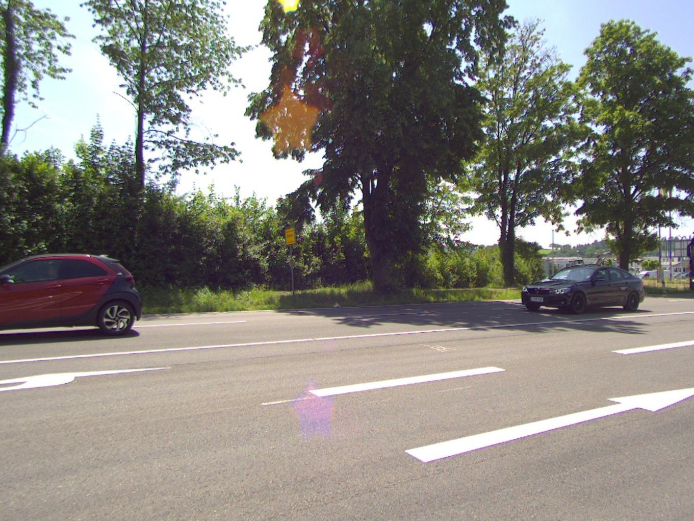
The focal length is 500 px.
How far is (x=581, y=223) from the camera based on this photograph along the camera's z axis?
141 feet

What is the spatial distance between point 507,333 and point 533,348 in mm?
1490

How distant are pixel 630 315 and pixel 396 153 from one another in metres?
10.3

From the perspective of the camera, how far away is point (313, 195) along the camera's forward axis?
877 inches

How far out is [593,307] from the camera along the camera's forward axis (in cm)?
1630

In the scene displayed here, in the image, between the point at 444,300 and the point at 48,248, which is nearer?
the point at 48,248

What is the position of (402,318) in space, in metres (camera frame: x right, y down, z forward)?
(1.34, 1.38, 12.46)

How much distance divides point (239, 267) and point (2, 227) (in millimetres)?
9342

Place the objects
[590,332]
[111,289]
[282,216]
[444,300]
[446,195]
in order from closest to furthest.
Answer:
[111,289] < [590,332] < [444,300] < [282,216] < [446,195]

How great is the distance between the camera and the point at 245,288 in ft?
70.1

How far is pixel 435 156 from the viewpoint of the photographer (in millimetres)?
20952

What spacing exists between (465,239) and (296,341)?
70.6 feet

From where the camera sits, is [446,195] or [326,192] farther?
[446,195]

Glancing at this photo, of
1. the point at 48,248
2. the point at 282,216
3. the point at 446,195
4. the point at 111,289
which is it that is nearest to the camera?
the point at 111,289

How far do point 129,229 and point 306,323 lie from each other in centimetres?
1207

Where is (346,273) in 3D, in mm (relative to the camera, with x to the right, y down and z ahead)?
(-76, 684, 28093)

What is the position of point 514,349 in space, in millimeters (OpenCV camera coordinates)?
(2779, 1429, 8522)

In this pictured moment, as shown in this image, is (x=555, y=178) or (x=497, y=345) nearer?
(x=497, y=345)

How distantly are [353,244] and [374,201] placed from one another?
5.95 m

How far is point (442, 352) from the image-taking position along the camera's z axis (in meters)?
8.04

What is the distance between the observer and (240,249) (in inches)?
865

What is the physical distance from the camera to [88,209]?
18878 millimetres

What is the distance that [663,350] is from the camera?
29.4ft
